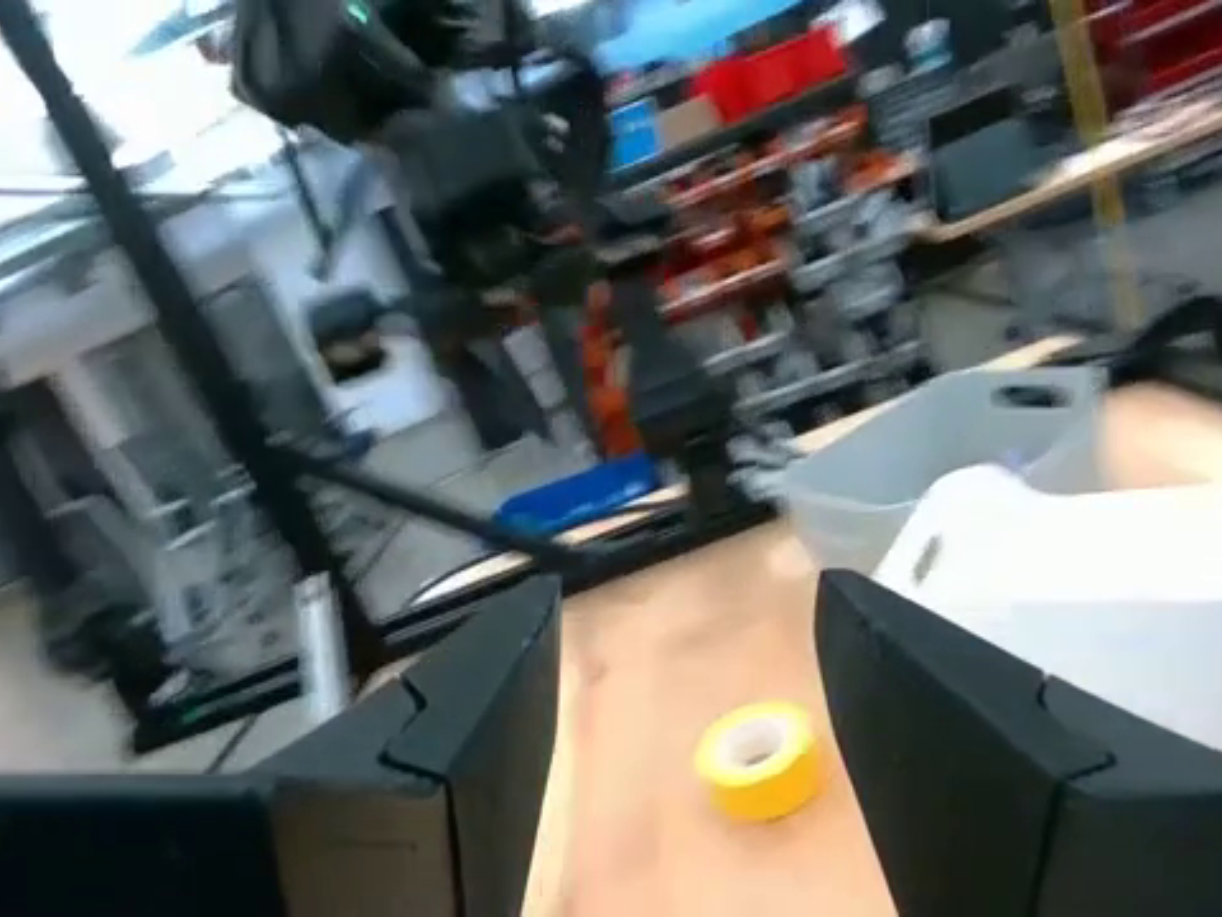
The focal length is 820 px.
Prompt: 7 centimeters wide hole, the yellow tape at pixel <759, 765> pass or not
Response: Yes.

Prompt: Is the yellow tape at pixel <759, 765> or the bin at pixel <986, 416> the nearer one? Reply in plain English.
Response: Looking at the yellow tape at pixel <759, 765> and the bin at pixel <986, 416>, what sits nearer the lens is the yellow tape.

